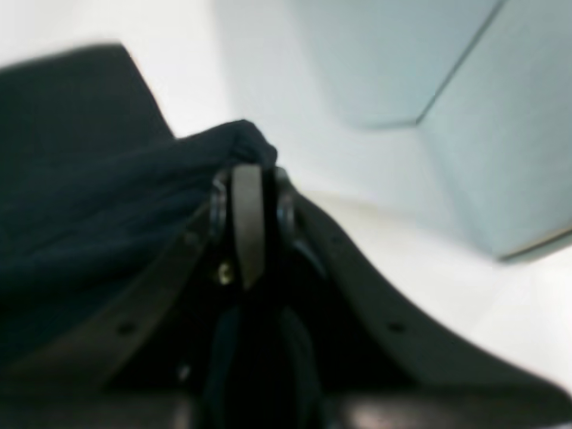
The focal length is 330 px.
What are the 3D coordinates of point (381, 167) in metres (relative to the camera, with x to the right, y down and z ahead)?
(0.060, -0.030, 0.214)

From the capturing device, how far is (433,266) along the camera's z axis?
0.615 feet

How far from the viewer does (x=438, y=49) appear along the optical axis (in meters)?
0.21

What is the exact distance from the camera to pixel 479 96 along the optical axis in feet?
0.61

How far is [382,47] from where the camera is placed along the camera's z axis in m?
0.26

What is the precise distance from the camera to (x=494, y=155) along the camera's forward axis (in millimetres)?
182

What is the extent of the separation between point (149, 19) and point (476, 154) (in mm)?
250

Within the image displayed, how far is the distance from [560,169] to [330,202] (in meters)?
0.10

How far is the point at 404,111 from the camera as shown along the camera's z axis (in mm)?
239

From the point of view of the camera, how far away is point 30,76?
0.20m

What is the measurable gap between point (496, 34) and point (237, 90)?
0.15m

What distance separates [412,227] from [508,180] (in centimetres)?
5.3

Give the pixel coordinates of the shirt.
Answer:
[31,179]

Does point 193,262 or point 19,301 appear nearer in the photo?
point 193,262

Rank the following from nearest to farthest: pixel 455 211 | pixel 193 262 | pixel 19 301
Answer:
pixel 193 262 < pixel 19 301 < pixel 455 211

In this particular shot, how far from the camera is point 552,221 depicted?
15.9 cm

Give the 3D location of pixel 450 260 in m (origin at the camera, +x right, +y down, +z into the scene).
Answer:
(0.092, 0.026, 0.191)

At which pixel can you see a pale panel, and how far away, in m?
[448,120], 0.210 m

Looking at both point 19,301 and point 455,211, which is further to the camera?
point 455,211
